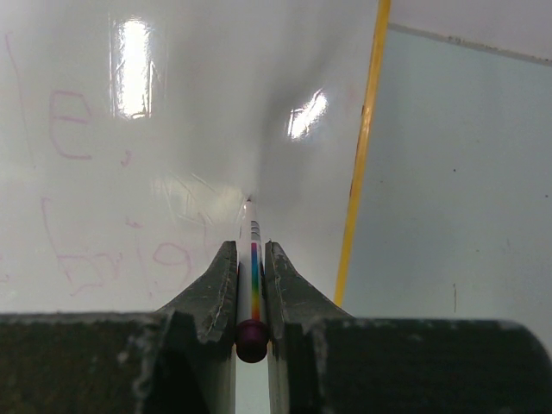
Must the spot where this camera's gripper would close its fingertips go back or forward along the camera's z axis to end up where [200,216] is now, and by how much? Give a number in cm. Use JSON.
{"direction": "forward", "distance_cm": 8.4}

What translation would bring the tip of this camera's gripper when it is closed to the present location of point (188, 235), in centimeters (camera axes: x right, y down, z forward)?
(-4.8, 0.0, 8.8)

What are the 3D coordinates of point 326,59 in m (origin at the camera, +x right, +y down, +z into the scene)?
(0.027, -0.081, 0.204)

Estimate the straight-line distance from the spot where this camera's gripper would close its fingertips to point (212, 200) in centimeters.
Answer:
8.8

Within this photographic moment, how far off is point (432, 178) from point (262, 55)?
0.849 ft

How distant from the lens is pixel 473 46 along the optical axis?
483 millimetres

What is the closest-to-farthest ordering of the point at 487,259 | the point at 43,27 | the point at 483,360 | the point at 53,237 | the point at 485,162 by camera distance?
the point at 483,360
the point at 43,27
the point at 53,237
the point at 487,259
the point at 485,162

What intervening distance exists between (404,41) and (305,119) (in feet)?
1.082

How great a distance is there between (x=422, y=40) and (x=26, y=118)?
17.83 inches

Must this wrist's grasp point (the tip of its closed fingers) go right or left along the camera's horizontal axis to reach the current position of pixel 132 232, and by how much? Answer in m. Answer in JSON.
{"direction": "left", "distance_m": 0.083}

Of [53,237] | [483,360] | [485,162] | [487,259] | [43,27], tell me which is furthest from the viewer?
[485,162]

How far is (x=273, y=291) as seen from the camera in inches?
3.71

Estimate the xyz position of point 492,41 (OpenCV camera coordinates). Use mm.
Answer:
(282, -216, 499)

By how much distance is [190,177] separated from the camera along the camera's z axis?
0.222m

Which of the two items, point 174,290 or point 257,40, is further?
point 174,290

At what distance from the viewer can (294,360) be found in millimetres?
46

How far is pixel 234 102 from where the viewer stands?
0.207 meters

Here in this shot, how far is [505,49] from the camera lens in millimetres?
505

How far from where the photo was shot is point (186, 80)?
0.200 m

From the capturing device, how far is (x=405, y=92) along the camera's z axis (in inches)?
17.11

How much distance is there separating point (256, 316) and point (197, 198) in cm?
14.3

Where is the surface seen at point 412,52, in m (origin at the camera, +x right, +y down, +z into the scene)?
(0.167, -0.190, 0.463)

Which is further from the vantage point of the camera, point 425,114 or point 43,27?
point 425,114

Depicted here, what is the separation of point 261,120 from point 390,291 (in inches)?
8.06

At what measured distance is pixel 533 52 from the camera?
504 mm

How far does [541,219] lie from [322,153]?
0.947 ft

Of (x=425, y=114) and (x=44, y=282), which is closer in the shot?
(x=44, y=282)
